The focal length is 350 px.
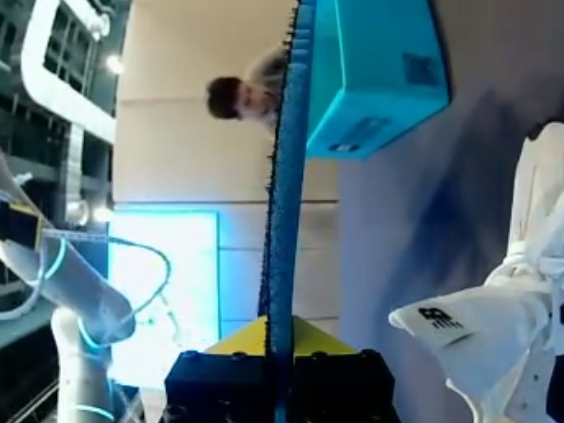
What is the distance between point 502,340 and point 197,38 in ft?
7.556

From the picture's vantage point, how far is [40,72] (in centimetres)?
373.3

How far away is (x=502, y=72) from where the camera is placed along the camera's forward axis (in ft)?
0.897

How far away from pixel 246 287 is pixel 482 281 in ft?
5.614

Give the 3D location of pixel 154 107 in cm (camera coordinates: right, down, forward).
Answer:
(-79.2, -64.0, 197.6)

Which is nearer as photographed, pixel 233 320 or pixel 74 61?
pixel 233 320

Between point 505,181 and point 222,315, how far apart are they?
71.80 inches

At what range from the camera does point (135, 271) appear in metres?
1.798

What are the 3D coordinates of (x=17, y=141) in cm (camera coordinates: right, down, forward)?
(-424.4, -104.5, 425.4)

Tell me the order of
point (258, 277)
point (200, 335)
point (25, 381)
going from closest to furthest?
point (200, 335) → point (258, 277) → point (25, 381)

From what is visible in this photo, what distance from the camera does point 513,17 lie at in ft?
0.775

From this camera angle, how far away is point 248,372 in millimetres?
71

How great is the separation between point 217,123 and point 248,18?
2.516 feet

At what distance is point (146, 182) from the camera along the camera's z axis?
1.974 m

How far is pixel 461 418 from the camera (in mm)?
330

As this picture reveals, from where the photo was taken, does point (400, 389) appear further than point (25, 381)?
No

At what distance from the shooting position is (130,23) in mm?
1954

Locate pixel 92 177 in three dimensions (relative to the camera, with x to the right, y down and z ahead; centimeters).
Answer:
(-347.6, -57.7, 564.6)

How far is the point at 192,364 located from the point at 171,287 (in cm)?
187.3

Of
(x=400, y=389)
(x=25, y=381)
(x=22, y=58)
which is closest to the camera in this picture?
(x=400, y=389)

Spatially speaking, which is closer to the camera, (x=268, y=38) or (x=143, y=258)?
(x=143, y=258)

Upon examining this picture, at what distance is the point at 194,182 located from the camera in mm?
1997

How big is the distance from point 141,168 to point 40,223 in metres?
1.946
